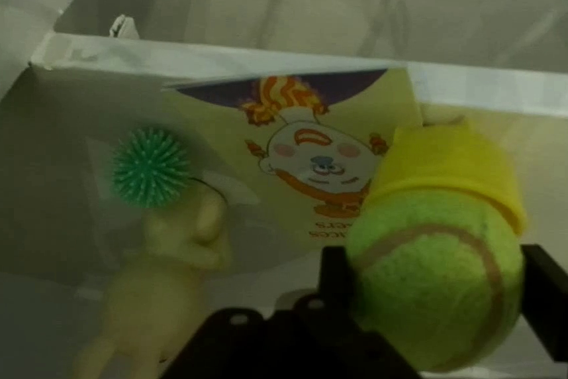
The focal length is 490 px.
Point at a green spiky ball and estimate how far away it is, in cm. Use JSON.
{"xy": [152, 160], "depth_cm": 22.7}
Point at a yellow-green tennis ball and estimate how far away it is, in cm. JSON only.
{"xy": [431, 243], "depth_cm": 14.7}
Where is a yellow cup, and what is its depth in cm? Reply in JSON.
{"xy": [440, 157], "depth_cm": 16.9}
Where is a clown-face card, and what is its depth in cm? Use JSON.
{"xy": [299, 128], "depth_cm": 20.3}
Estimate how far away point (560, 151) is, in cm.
18.5
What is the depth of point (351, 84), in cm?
17.2
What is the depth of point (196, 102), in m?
0.20
